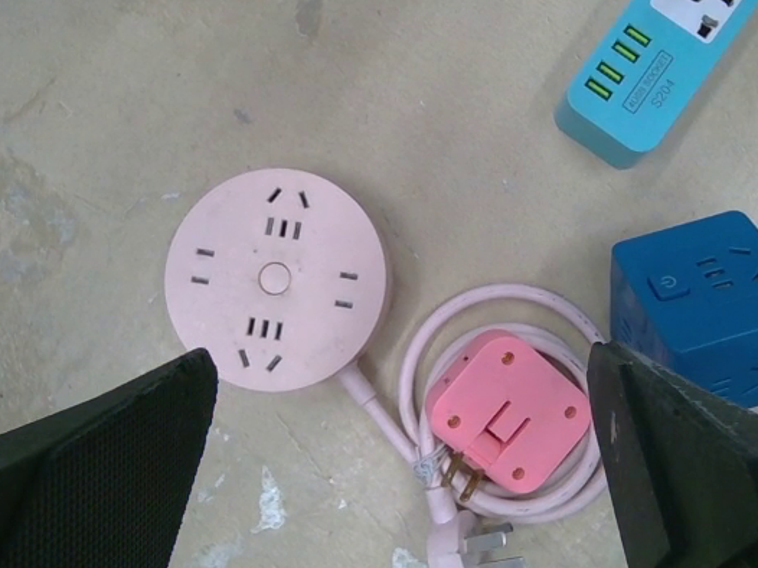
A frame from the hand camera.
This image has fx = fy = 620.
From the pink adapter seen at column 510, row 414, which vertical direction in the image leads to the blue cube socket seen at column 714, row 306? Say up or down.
up
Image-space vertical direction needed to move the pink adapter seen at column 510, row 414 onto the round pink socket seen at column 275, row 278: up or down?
up
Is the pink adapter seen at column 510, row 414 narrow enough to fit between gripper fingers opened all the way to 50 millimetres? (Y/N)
N
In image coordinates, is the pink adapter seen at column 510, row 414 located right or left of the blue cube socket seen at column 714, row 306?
left
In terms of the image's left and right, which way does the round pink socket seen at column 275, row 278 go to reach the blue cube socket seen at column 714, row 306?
right
